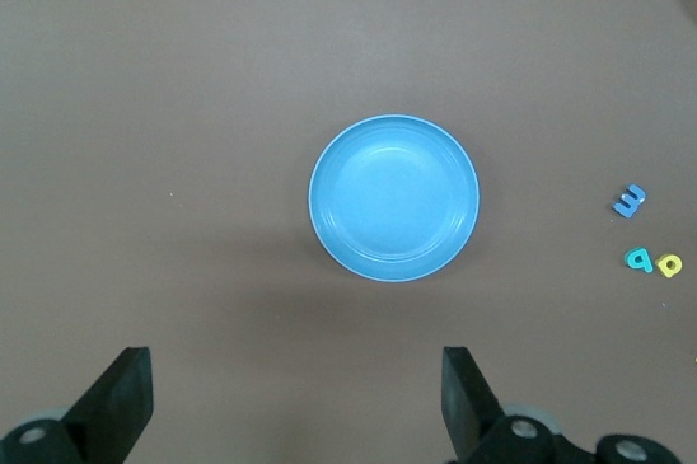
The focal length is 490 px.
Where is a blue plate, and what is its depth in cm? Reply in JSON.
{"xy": [394, 182], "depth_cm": 59.0}
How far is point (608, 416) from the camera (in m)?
0.61
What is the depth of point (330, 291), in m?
0.61
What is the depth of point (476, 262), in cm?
60.1
